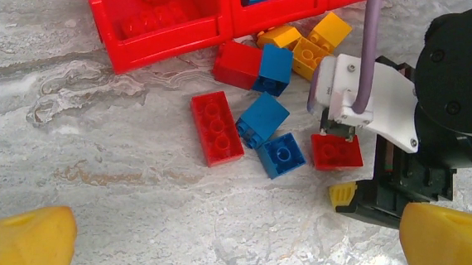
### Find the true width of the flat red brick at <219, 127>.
1.3 in

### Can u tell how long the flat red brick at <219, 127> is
2.6 in

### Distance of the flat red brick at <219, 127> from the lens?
11.7 in

